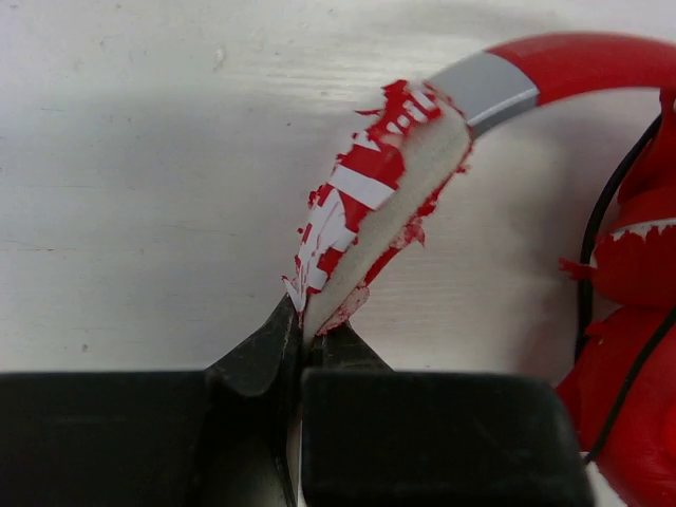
Quick one: depth of the peeling padding at (380, 194) (centimetres)?
8.6
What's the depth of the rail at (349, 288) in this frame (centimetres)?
Rail not visible
Is pixel (397, 255) more distant from the camera than 30 centimetres?
No
